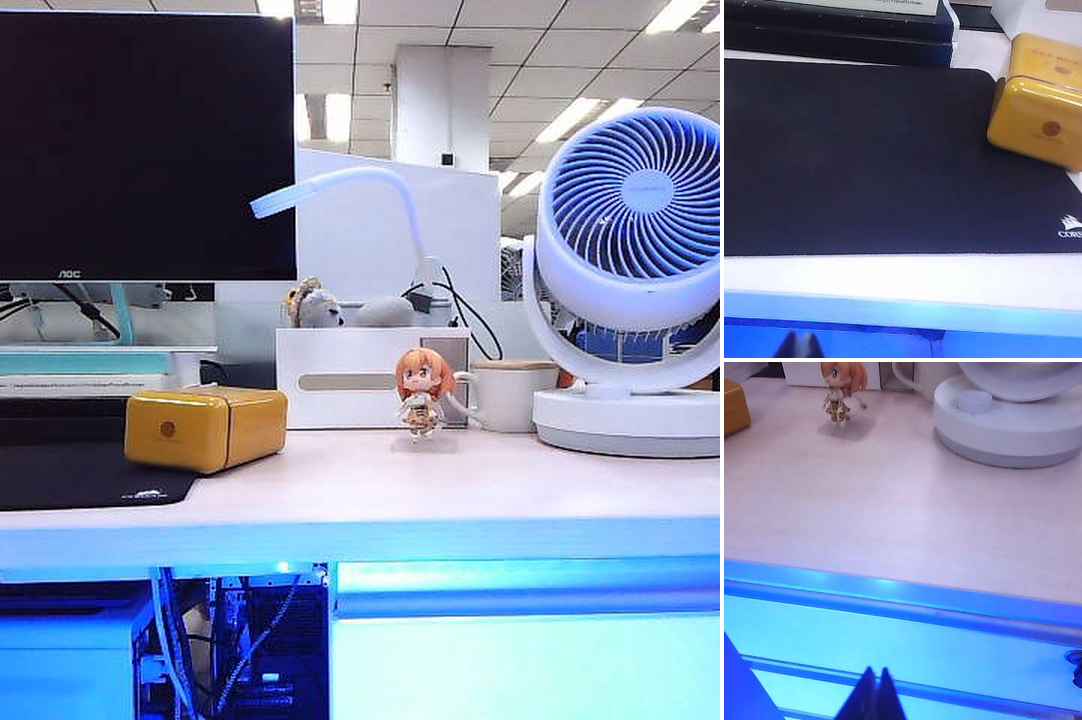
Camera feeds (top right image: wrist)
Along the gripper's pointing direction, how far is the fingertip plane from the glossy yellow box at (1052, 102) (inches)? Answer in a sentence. In the pointing direction, the distance still to close between the jaws and the glossy yellow box at (1052, 102) is 9.8in.
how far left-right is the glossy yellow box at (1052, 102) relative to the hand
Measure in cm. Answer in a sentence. Taken left-right from the claw, the glossy yellow box at (1052, 102) is located 16.2cm right.
